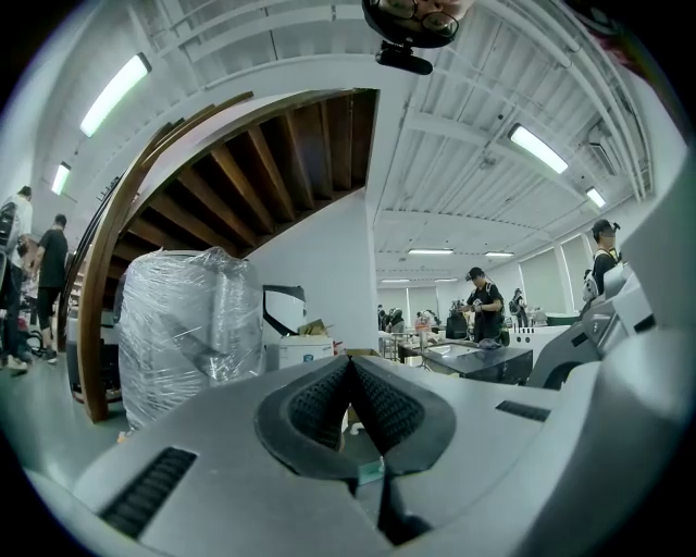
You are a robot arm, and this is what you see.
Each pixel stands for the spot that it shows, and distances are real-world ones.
Distance from the point at (488,188) to the point at (461,291)?

13.3 feet

what is distance of the point at (293,177) to the camera

5.7 feet

Does the point at (378,201) or the point at (332,159) sit farther from the camera?

The point at (378,201)

Which is further into the scene, the point at (348,229) or the point at (199,326)?

The point at (348,229)

Guess how far the point at (461,291) is from the lens.

17.9 feet

Depth to the point at (488,188), please.

8.1 feet

